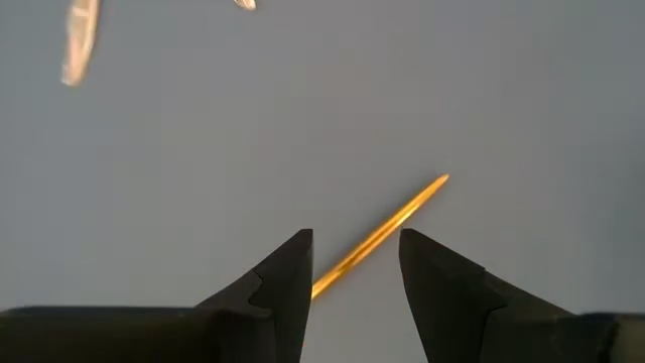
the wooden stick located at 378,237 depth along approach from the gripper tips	3 inches
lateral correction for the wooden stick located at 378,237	right
